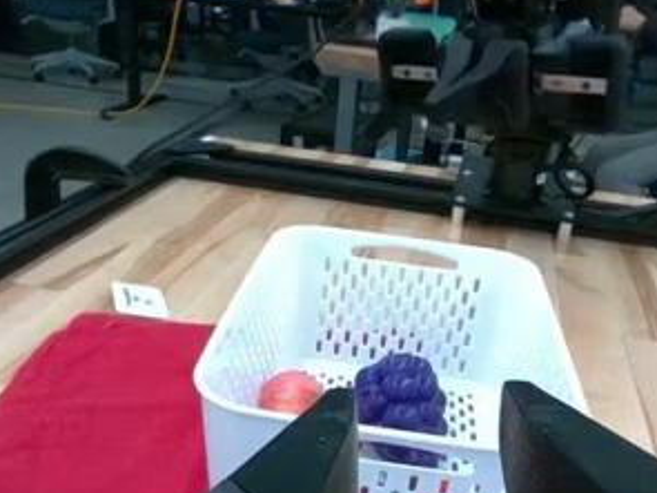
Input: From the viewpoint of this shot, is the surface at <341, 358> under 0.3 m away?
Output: no
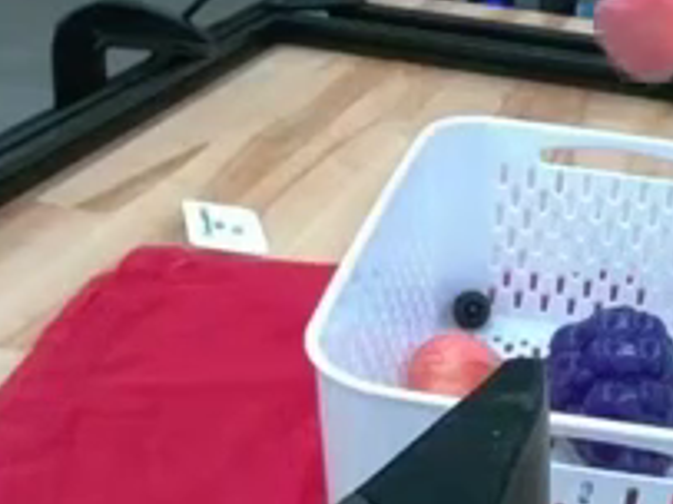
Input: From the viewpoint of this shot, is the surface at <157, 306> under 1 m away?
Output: yes
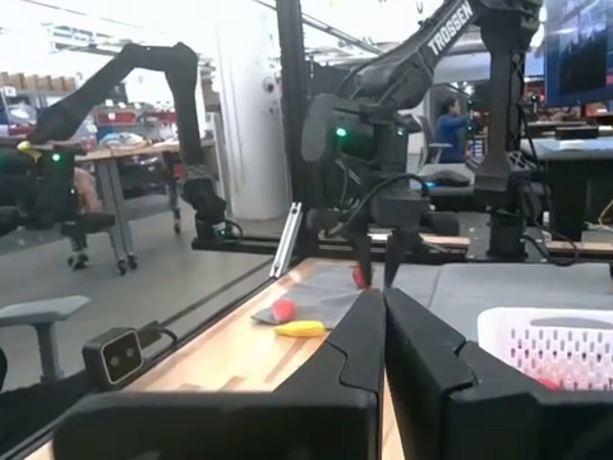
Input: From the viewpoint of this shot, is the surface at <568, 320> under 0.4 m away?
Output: yes
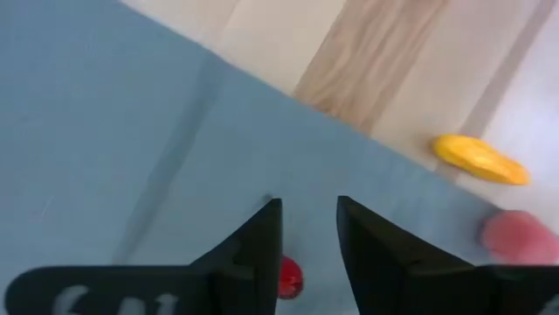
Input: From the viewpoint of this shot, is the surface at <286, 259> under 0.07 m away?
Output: no
